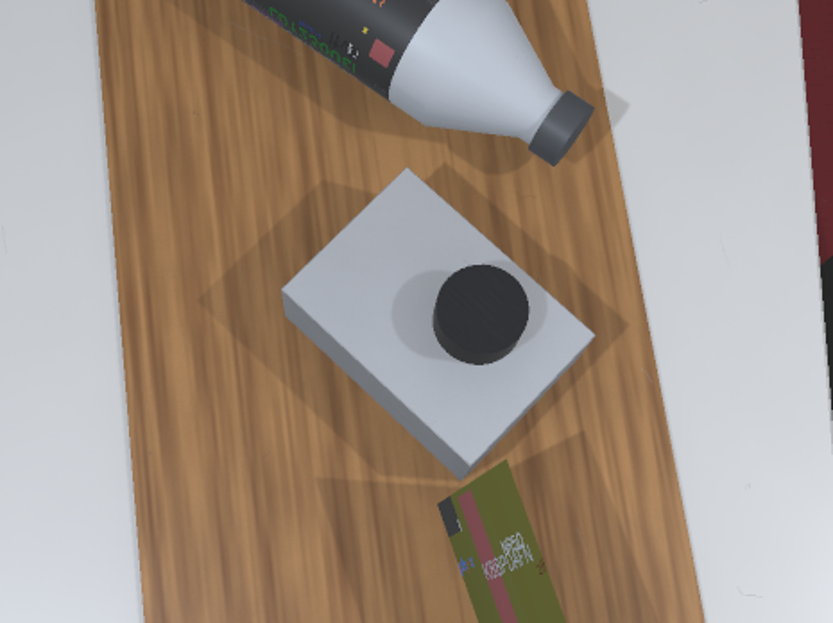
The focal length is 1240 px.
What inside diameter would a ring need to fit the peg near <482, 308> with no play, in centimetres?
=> 3.6
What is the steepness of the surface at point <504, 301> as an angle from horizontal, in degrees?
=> 0
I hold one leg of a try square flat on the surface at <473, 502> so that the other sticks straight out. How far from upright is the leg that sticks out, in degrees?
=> 75
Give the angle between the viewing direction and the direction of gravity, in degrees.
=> 17
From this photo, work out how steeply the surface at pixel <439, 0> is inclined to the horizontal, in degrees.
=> 4
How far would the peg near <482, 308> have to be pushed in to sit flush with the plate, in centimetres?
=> 1.8
